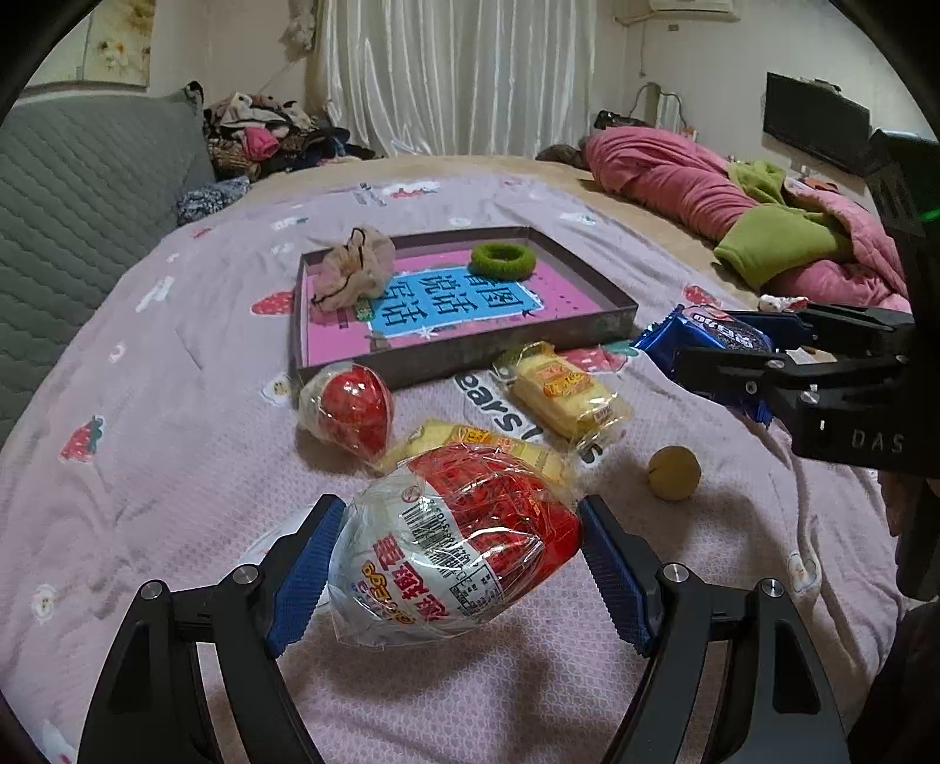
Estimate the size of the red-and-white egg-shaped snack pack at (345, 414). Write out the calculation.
Physical size ≈ 4.7 cm
Opposite edges: (332, 443), (367, 368)
Apparent size = √((367 - 332)² + (443 - 368)²) = 83 px
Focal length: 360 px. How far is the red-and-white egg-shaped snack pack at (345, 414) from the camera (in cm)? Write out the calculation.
Distance from the camera = focal length · physical size / apparent size = 360 · 4.7 / 83 = 20.4 cm
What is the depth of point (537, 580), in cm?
8.9
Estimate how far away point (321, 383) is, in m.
0.197
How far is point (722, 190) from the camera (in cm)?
56.7
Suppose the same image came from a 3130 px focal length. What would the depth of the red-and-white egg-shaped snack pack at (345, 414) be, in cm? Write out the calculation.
Distance from the camera = focal length · physical size / apparent size = 3130 · 4.7 / 83 = 177.2 cm
